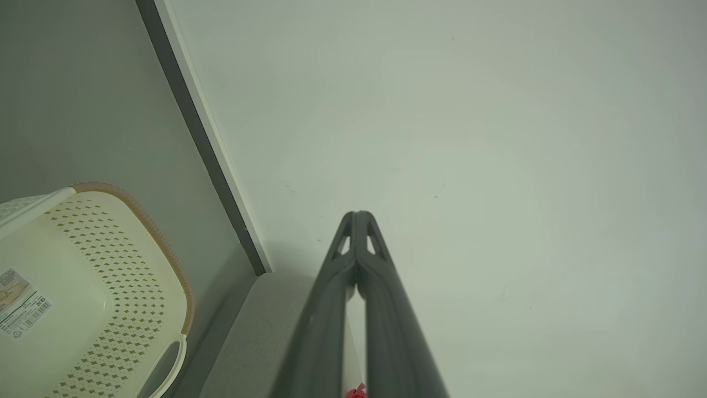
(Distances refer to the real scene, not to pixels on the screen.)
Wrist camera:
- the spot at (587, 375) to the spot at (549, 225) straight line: 72 centimetres.
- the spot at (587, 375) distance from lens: 95 centimetres.
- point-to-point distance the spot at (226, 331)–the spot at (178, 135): 49 centimetres.
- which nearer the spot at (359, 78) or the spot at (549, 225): The spot at (359, 78).
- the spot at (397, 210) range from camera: 72 centimetres.
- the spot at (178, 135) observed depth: 63 centimetres.
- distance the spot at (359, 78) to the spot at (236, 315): 65 centimetres.
